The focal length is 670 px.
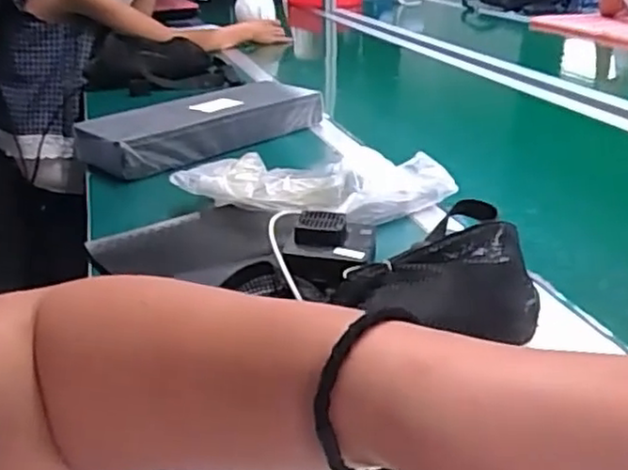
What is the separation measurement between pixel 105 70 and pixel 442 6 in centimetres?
155.6

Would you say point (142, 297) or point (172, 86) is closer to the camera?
point (142, 297)

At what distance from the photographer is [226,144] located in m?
0.96

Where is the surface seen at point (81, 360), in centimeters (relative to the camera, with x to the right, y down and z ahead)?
(-8.6, 4.6, 24.8)

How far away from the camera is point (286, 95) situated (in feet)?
3.53

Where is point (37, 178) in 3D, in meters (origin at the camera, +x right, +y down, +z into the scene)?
(-0.692, -0.142, 1.681)

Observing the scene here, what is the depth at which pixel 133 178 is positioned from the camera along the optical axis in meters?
0.89

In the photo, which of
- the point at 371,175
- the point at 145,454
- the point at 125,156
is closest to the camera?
the point at 145,454

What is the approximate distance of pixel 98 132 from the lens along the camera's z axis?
0.92 metres

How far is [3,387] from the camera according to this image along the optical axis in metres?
0.27

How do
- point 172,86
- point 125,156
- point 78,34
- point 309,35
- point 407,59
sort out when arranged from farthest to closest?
point 309,35 → point 407,59 → point 78,34 → point 172,86 → point 125,156

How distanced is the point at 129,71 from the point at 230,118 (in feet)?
1.74

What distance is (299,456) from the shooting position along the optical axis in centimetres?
21.9

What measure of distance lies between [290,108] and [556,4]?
1584 millimetres

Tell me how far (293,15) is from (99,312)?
8.130ft

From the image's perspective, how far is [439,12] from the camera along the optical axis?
8.376ft

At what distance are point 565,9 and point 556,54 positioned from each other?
17.1cm

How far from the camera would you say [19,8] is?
152.7 cm

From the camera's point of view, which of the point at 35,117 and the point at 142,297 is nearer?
the point at 142,297

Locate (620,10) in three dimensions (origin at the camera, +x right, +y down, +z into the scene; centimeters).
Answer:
(93.8, -68.7, 206.1)

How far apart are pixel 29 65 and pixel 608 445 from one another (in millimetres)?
1676

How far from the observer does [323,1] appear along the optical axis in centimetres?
249.7
